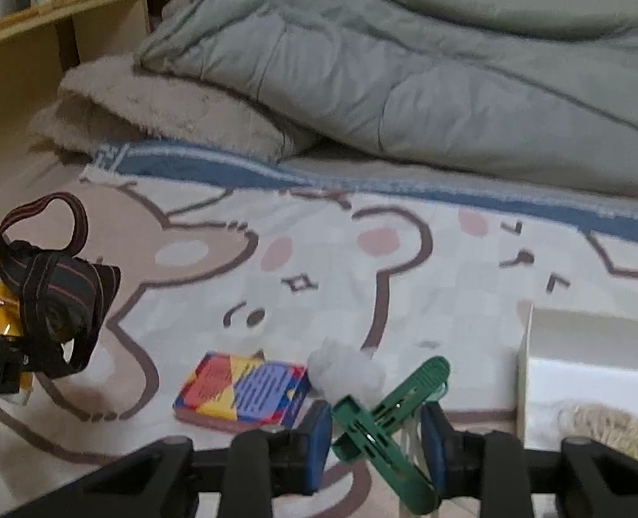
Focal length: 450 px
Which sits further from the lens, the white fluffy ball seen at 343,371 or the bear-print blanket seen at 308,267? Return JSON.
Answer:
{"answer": "bear-print blanket"}
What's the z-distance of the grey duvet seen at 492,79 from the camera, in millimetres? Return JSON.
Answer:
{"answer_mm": 635}
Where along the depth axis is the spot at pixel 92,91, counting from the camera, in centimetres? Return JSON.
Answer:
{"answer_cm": 64}
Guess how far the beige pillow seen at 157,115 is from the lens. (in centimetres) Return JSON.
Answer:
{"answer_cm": 63}
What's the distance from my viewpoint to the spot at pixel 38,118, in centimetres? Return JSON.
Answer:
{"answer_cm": 73}
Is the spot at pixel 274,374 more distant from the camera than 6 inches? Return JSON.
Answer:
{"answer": true}
